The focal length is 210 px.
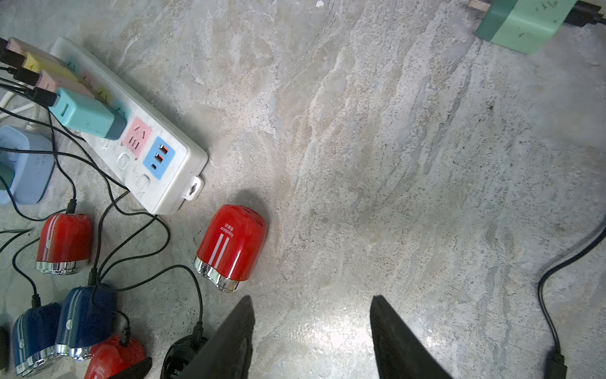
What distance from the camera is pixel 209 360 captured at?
63 millimetres

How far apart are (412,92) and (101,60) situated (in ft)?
1.423

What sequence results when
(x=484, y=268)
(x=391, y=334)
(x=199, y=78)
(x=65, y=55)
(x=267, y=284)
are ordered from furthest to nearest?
(x=65, y=55), (x=199, y=78), (x=267, y=284), (x=484, y=268), (x=391, y=334)

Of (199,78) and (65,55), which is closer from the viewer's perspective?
(199,78)

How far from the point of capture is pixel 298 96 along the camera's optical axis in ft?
0.734

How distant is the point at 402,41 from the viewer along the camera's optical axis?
0.660ft

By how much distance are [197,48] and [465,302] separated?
1.234ft

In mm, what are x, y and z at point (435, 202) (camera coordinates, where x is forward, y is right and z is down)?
(179, 107, 12)

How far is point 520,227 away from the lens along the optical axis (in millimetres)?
161

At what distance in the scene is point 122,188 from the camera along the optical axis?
272 millimetres

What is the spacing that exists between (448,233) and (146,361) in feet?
1.058

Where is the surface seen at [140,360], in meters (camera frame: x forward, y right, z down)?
(0.226, -0.179, 0.172)

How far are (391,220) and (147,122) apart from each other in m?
0.272

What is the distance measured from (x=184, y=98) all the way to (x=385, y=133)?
0.797 feet

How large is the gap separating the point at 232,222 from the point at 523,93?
262 mm

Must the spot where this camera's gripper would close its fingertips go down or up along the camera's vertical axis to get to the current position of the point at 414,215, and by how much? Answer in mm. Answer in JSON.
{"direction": "up", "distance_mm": 28}

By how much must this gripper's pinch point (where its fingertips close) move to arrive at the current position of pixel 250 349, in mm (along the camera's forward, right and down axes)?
(2, -27, 18)

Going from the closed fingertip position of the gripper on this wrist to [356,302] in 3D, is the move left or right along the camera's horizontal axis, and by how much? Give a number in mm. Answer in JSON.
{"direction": "right", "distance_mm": 41}

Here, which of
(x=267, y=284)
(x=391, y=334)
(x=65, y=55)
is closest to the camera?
(x=391, y=334)

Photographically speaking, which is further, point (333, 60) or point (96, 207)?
point (96, 207)

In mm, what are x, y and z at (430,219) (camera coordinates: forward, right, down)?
(178, 102, 25)

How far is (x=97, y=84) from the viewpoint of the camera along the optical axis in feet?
0.869

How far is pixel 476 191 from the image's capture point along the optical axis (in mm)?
172

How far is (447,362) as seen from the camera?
0.164 metres

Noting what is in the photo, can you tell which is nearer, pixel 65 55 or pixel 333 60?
pixel 333 60

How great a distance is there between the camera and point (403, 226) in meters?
0.183

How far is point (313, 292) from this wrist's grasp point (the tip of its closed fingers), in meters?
0.109
